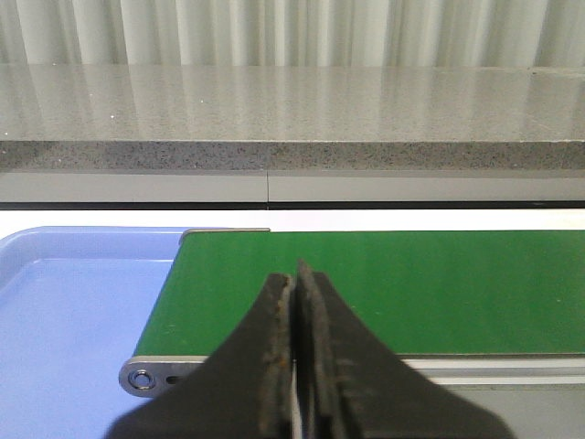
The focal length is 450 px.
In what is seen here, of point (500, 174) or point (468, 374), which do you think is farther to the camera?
point (500, 174)

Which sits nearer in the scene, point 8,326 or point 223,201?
point 8,326

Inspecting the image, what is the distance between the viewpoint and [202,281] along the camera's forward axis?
0.334 metres

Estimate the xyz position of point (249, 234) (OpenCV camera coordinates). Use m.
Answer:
(-0.038, 0.031, 0.394)

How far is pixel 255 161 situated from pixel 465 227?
267 mm

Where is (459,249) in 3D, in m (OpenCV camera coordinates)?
(0.138, 0.041, 0.373)

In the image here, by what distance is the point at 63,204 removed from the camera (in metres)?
0.596

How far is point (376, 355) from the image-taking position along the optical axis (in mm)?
72

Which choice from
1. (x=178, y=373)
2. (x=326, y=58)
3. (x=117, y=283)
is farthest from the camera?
(x=326, y=58)

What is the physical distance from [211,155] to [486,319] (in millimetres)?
378

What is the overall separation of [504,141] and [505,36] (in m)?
0.610

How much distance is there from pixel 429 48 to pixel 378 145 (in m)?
0.601

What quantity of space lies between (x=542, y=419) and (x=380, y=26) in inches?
35.84

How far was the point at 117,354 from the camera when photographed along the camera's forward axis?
0.355 m

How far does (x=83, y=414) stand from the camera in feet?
1.002

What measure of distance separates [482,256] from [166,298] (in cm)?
24.6

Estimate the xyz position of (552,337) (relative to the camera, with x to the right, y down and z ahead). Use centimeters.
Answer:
(16.0, 8.5, 27.9)

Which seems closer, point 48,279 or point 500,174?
point 48,279

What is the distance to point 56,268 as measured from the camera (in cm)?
46.1

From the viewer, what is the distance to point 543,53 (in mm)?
1051

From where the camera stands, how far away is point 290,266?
35.1 centimetres

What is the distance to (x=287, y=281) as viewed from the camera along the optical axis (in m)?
0.106

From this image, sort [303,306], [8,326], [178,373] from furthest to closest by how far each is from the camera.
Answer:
1. [8,326]
2. [178,373]
3. [303,306]
